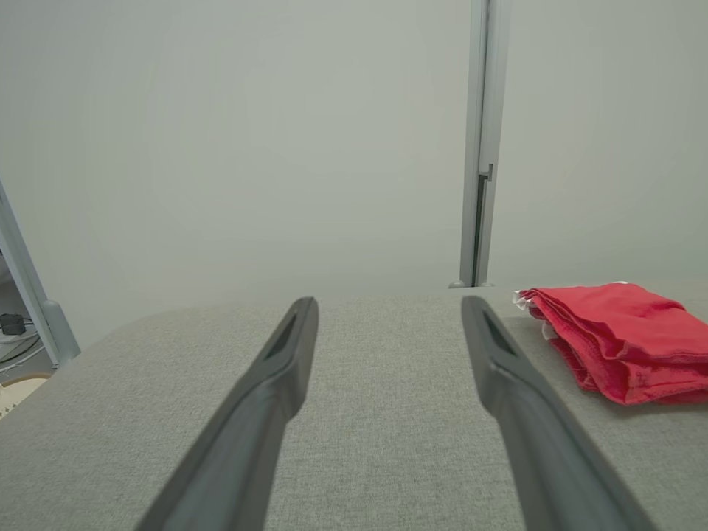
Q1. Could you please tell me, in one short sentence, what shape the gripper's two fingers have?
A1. They are long and angular, narrowing towards their tips.

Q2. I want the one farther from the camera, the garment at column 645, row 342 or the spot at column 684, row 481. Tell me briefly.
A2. Farther: the garment at column 645, row 342

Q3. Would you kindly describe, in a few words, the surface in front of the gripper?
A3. A grey, fabric-like textured surface

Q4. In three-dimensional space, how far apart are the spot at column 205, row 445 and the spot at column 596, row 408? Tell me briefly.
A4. Just about 30.3 centimetres.

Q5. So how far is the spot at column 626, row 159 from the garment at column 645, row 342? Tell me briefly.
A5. Approximately 64.1 centimetres.

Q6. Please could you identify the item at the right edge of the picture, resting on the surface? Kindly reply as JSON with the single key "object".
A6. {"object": "folded red cloth"}

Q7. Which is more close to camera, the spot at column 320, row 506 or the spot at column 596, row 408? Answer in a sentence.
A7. Pretty sure it's the spot at column 320, row 506.

